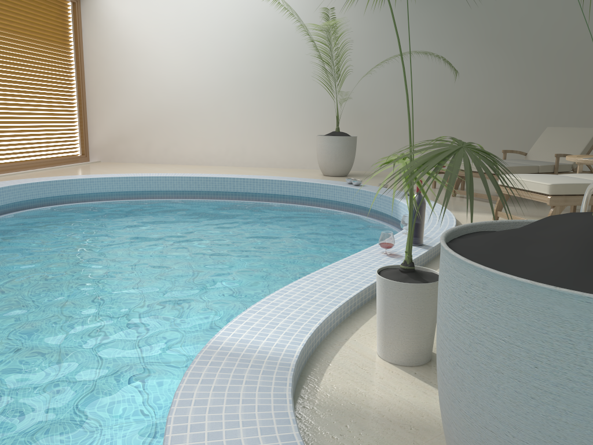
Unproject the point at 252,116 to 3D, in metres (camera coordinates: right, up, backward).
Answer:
(-0.81, 1.93, -9.36)

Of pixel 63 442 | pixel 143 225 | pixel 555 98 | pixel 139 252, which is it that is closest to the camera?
pixel 63 442

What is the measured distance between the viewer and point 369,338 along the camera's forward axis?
2138 mm

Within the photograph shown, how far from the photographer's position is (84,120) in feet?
32.0

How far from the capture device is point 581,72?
8.45 m

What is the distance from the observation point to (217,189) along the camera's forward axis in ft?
23.7

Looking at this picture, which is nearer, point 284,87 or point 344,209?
point 344,209

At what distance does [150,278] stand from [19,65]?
21.1ft

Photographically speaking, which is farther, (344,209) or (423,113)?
(423,113)

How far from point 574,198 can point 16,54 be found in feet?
26.9

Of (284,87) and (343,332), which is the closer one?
(343,332)

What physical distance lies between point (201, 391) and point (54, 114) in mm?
9021

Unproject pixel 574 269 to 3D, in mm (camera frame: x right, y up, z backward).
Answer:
(487, -83, -898)

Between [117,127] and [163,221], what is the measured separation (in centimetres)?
481

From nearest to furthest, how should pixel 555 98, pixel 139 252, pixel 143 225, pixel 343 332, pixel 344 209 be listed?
1. pixel 343 332
2. pixel 139 252
3. pixel 143 225
4. pixel 344 209
5. pixel 555 98

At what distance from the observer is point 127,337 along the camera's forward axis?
271 centimetres

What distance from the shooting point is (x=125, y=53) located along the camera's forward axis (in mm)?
9482

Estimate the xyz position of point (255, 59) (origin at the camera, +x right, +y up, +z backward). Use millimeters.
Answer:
(-729, 2899, -9166)

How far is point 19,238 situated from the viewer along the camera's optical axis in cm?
480

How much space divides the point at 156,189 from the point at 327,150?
8.87 feet

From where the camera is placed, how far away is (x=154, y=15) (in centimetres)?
927

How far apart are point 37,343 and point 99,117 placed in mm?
8021

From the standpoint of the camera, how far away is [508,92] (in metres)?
8.66
